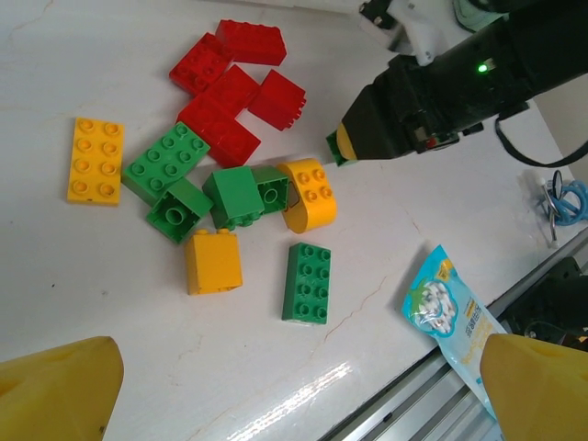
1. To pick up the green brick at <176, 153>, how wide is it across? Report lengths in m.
Approximately 0.030 m.
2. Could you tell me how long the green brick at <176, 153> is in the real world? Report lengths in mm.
I make the green brick at <176, 153> about 64 mm.
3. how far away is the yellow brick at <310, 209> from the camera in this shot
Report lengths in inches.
Close to 11.6 in.
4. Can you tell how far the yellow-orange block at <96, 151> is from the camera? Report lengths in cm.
Estimated at 25.5 cm.
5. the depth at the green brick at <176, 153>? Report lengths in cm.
I'd estimate 27.4 cm.
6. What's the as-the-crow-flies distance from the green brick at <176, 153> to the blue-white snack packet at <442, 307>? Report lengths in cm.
Straight line: 29.0 cm.
